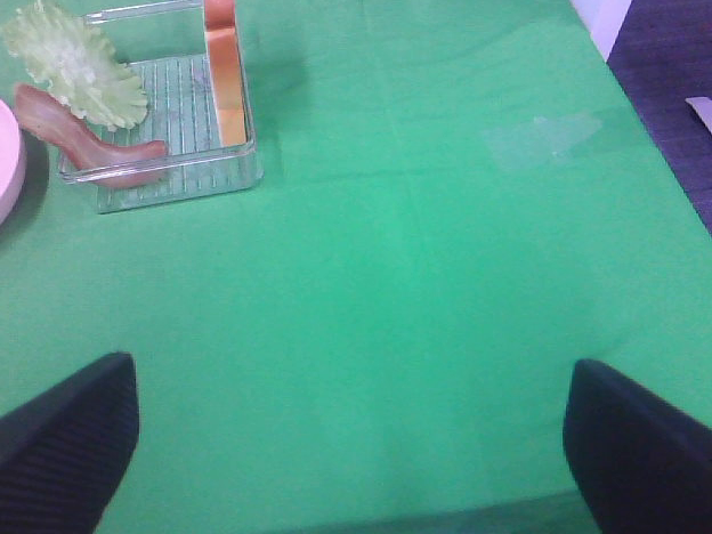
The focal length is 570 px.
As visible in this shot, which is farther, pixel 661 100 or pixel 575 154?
pixel 661 100

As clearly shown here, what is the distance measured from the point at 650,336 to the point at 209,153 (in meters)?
0.305

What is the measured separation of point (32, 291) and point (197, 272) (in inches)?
4.25

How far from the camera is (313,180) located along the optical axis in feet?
1.403

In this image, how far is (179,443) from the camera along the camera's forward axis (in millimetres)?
325

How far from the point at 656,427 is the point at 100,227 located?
39.5 cm

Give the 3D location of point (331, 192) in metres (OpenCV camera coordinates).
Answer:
(-0.018, -0.055, 0.421)

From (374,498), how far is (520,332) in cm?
13.2

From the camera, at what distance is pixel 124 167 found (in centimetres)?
38.8

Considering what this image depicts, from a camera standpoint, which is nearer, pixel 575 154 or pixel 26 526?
pixel 26 526

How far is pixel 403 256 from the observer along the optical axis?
1.273 ft

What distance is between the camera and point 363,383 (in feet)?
1.115

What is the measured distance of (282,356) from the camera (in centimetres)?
35.1

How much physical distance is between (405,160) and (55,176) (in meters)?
0.268

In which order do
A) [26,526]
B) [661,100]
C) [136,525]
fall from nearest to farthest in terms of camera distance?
[26,526]
[136,525]
[661,100]

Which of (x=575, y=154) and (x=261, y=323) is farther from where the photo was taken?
(x=575, y=154)

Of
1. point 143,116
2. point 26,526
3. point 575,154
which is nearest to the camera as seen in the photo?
point 26,526

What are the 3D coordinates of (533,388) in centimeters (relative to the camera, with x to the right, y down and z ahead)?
(10.3, 7.1, 33.6)

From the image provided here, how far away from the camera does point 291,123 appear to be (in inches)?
18.20

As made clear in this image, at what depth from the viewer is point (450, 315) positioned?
0.363 metres

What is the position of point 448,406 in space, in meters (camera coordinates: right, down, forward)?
(0.053, 0.080, 0.331)

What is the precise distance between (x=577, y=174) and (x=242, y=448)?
302 mm

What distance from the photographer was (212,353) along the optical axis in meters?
0.354
